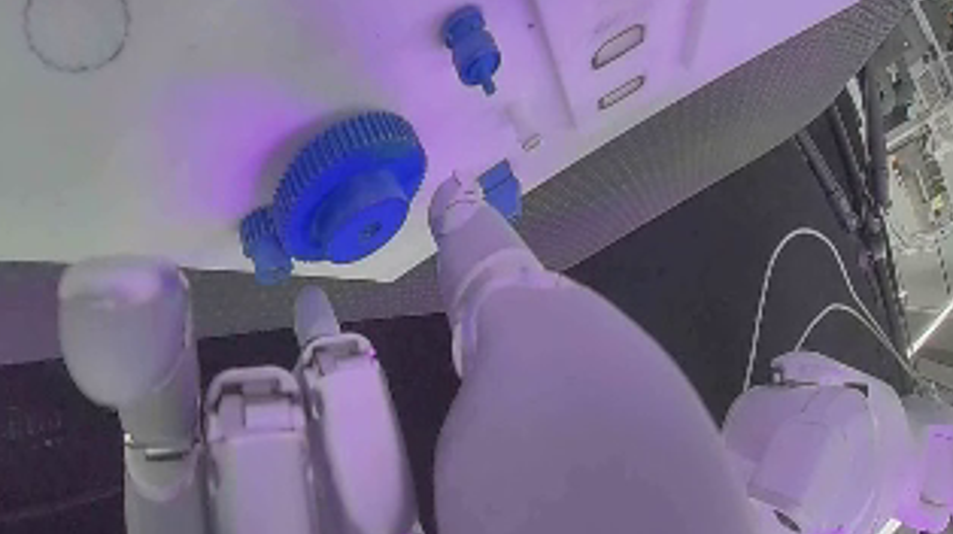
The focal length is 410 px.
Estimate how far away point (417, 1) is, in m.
0.098
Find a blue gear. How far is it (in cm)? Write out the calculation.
Location: (356, 186)
Edges: (289, 250), (412, 128)
Span in pixels = √((412 - 289)² + (250 - 128)²) = 173 px
Physical span ≈ 5.8 cm
Depth = focal length × physical span / span in pixels = 410 × 5.8 / 173 = 13.7 cm
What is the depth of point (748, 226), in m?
0.549
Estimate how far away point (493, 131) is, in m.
0.180
